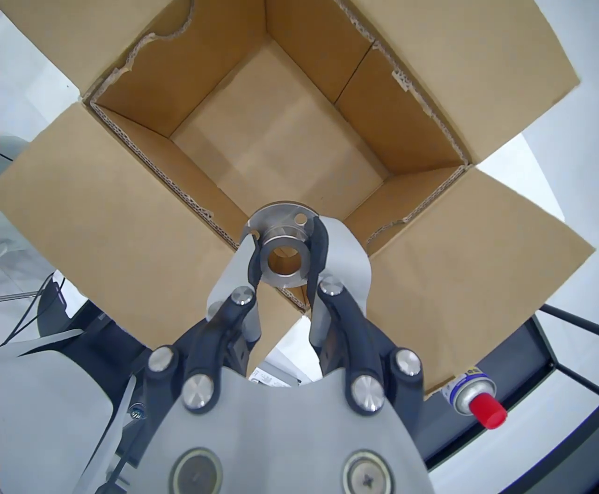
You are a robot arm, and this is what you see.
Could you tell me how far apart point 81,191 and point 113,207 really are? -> 3.1 cm
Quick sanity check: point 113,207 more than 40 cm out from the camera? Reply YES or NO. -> NO
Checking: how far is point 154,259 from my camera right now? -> 20.9 cm
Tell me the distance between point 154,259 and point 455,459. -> 118.5 cm
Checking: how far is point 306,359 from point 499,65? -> 50.3 cm
